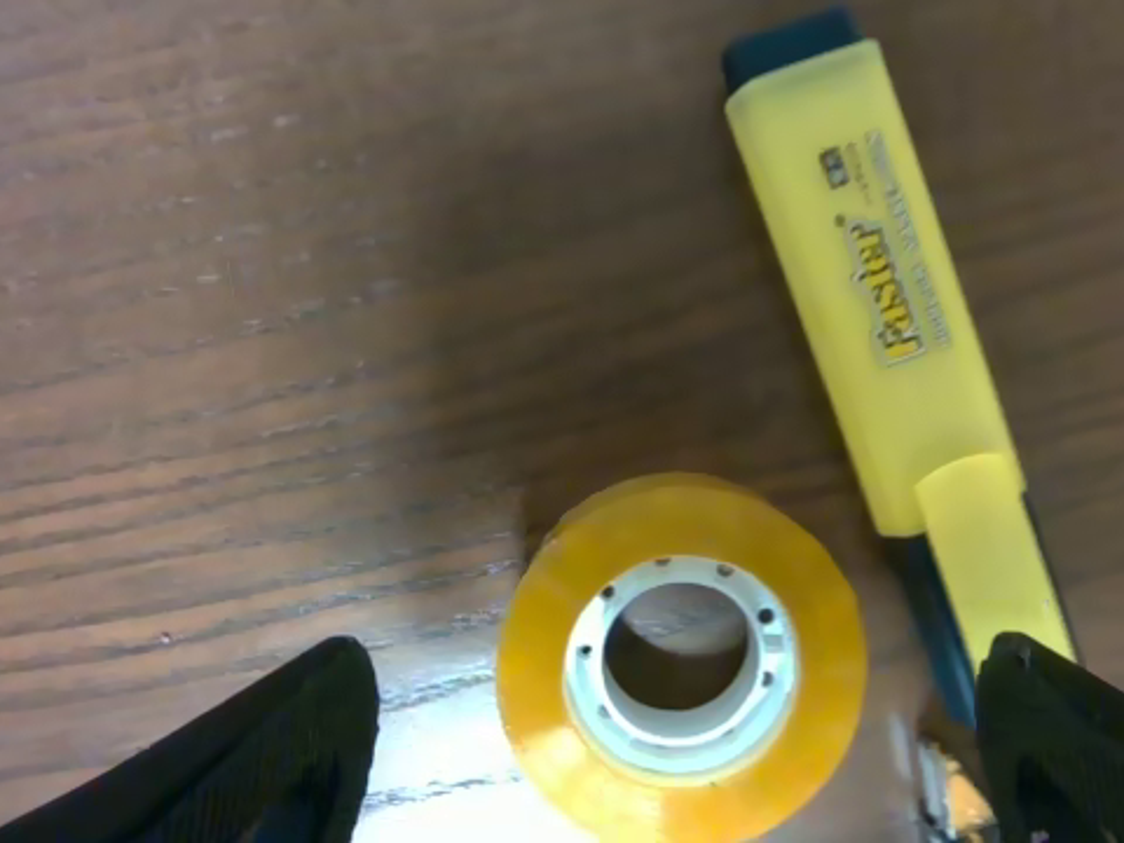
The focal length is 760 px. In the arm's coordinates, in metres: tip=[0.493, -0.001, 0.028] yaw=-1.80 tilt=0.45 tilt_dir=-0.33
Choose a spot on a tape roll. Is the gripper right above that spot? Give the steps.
Tape roll: pixel (656, 773)
Spot straight below the gripper: (656, 625)
Error right in the image ~ -0.001 m
Error up in the image ~ -0.018 m
Image right, in the arm's axes = (cos(yaw), sin(yaw)) = (cos(-1.80), sin(-1.80)) = (-0.227, -0.974)
Image up, in the arm's axes = (-sin(yaw), cos(yaw)) = (0.974, -0.227)
Move = error right * image right + error up * image up = -0.001 * (-0.227, -0.974) + (-0.018) * (0.974, -0.227) = (-0.017, 0.005) m
New position = tip + move = (0.493, -0.001) + (-0.017, 0.005) = (0.476, 0.004) m
Distance to move = sqrt((-0.017)**2 + 0.005**2) = 0.018 m
Lined up (within 0.02 m)? 0.018 < 0.02, so yes
